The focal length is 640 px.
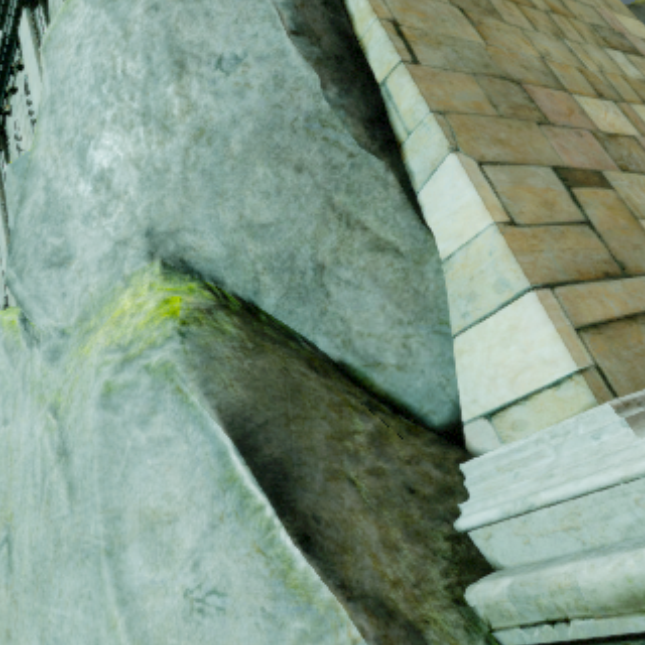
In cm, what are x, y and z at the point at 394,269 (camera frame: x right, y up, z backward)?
(32, 25, -290)

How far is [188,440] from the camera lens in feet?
7.98

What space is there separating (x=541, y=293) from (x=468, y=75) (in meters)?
1.42

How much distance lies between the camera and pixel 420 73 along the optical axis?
303 centimetres

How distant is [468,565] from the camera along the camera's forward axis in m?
2.34

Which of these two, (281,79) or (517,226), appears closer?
(517,226)

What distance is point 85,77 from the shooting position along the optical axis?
143 inches

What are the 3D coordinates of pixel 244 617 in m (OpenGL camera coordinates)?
(-0.25, -0.91, -2.16)

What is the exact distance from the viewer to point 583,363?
241cm

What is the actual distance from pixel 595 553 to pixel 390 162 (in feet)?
5.84

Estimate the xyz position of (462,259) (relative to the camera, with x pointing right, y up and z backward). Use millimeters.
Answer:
(596, 284, -2761)

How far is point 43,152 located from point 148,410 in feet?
7.01

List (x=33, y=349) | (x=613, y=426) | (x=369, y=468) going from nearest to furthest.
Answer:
1. (x=613, y=426)
2. (x=369, y=468)
3. (x=33, y=349)

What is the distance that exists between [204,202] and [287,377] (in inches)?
41.6

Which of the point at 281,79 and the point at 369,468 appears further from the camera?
the point at 281,79

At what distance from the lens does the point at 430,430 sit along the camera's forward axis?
2.83 m

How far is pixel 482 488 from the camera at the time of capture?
251 centimetres

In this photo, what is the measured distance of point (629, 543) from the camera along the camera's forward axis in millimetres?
1903

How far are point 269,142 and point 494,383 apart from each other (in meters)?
1.52

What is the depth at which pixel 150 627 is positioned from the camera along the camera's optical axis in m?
2.33

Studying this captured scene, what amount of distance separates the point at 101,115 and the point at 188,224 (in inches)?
38.1

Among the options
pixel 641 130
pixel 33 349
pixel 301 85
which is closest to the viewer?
pixel 301 85

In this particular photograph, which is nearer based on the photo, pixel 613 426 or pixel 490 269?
pixel 613 426
